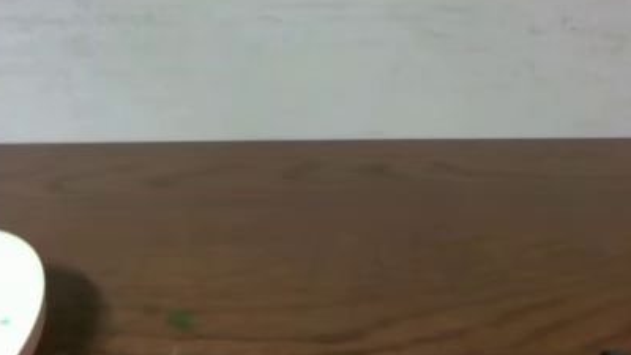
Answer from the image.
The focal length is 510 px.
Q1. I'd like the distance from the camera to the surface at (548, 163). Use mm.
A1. 572

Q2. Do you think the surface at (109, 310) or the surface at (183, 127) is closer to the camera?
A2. surface at (109, 310)

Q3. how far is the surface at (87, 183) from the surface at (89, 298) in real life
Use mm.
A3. 186

